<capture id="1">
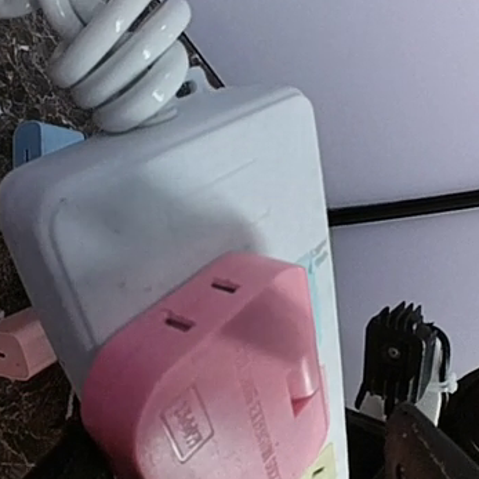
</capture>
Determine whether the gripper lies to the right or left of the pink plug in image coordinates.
right
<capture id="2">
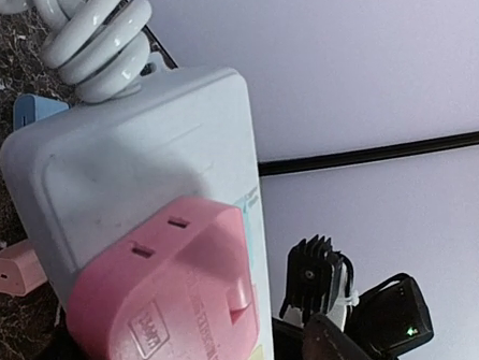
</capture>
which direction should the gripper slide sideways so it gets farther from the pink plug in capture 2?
right
